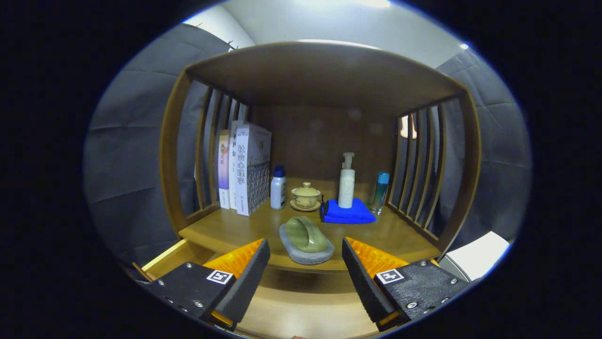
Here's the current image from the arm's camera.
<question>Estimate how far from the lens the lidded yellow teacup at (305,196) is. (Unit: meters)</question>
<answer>Around 0.401 m</answer>
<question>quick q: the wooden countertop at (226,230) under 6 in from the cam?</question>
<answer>Nope</answer>
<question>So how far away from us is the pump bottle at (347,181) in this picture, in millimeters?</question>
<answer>Around 431 mm</answer>
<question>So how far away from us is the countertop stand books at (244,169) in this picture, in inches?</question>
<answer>Around 13.2 in</answer>
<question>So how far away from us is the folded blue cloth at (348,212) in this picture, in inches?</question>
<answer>Around 14.9 in</answer>
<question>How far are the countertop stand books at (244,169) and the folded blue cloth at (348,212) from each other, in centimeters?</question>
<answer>Around 28.5 cm</answer>
